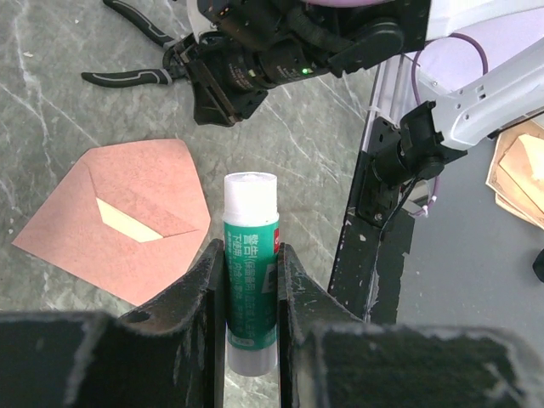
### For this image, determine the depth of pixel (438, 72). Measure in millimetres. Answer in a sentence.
From the viewpoint of this photo, pixel (438, 72) is 751 millimetres away.

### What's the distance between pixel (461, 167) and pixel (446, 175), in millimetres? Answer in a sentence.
Taking depth into account, pixel (461, 167) and pixel (446, 175) are 53 millimetres apart.

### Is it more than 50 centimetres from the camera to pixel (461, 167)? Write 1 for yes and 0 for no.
1

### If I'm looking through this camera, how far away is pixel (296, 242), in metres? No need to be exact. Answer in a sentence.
In camera coordinates, pixel (296, 242) has a depth of 0.50 metres.

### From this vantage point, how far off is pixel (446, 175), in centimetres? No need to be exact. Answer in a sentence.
The depth of pixel (446, 175) is 68 centimetres.

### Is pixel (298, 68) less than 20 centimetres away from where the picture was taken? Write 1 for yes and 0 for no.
0

